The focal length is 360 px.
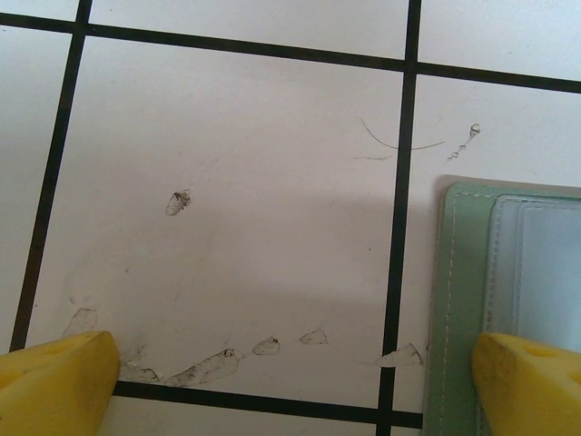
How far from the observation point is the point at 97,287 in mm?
98

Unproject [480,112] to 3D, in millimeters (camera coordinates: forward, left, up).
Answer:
(106, -57, 32)

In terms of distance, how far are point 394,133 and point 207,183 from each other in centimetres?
5.6

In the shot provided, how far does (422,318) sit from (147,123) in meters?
0.10

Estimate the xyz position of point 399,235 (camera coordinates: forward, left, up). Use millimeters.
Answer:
(101, -31, -4)

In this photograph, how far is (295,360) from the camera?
97 mm

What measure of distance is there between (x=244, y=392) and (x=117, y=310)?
0.04 metres

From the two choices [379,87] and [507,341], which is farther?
[379,87]

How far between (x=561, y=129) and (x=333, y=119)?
6.8 cm

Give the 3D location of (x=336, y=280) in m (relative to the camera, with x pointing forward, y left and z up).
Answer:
(0.099, -0.013, -0.017)

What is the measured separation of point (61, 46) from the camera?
0.11 m

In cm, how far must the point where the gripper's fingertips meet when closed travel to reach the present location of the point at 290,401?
1.4

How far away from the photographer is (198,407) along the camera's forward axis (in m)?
0.10

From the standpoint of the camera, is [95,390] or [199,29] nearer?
[95,390]

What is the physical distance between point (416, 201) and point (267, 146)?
45 mm

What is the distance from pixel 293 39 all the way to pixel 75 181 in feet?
0.25

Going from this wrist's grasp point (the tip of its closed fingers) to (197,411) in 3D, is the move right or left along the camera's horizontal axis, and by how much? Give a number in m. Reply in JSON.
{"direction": "left", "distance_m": 0.026}

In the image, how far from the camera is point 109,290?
98 mm

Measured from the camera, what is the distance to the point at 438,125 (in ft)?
0.34

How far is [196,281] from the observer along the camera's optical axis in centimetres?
9.8

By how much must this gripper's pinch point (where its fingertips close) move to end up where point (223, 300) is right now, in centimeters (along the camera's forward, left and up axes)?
(0.4, 1.9, 1.2)

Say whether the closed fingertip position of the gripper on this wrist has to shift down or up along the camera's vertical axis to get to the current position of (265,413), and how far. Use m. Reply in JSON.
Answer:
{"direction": "down", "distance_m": 0.017}

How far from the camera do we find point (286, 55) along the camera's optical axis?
10.7 centimetres

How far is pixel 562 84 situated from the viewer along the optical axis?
108mm
